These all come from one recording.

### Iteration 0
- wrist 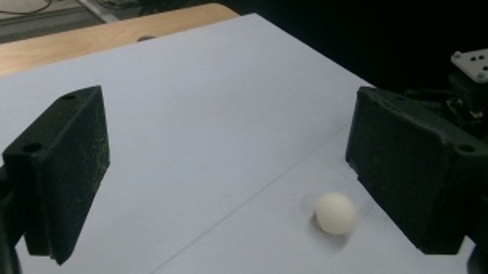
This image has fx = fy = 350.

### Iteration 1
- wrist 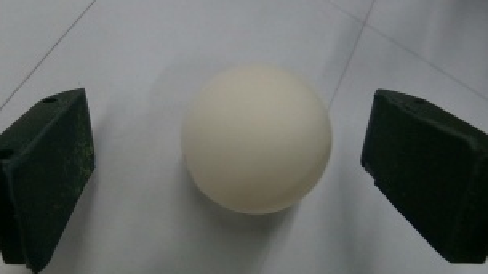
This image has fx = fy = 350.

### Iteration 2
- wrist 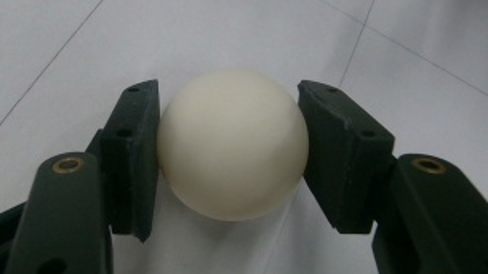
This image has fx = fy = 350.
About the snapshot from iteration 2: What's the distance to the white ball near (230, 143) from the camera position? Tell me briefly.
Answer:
Close to 3.4 in.
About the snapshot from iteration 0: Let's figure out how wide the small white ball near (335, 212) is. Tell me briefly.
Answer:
The small white ball near (335, 212): about 1.6 in.
